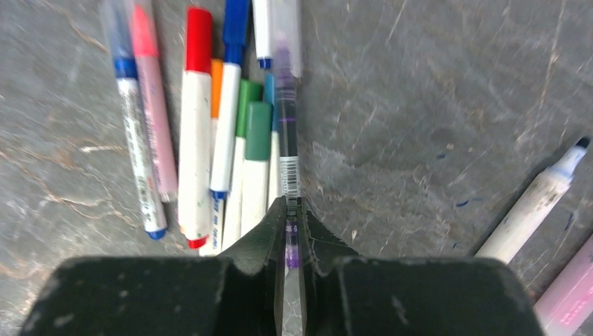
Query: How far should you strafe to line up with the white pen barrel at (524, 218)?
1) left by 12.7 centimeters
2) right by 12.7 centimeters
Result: 2
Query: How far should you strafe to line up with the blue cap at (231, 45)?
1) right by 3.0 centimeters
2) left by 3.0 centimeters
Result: 2
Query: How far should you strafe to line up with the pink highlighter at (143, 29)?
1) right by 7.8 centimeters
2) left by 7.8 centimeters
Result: 2
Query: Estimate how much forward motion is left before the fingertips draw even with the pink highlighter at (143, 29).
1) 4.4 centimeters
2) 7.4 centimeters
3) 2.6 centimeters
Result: 2
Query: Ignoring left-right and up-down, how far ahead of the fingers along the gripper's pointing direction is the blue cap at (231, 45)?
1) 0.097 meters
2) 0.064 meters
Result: 2
